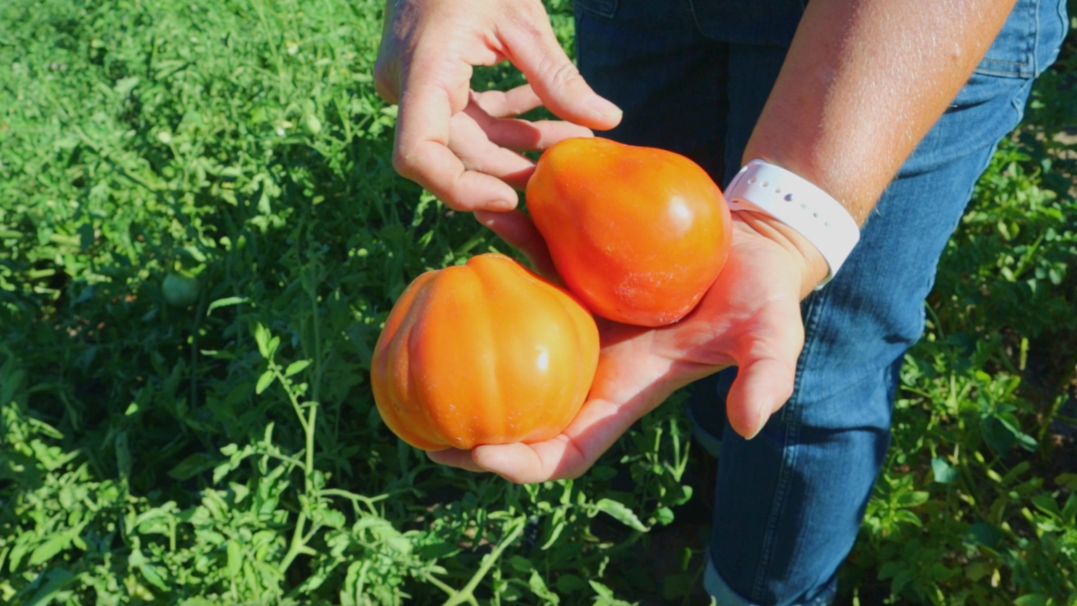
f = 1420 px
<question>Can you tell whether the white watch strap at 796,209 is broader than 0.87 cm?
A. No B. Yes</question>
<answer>B. Yes</answer>
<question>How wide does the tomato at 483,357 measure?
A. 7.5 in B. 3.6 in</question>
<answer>B. 3.6 in</answer>
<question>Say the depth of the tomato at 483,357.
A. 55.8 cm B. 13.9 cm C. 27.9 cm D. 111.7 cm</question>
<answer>A. 55.8 cm</answer>
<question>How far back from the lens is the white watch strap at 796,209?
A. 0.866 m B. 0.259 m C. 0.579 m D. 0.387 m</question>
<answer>C. 0.579 m</answer>
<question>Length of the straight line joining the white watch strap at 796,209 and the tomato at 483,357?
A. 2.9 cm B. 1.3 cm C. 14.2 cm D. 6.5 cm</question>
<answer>C. 14.2 cm</answer>
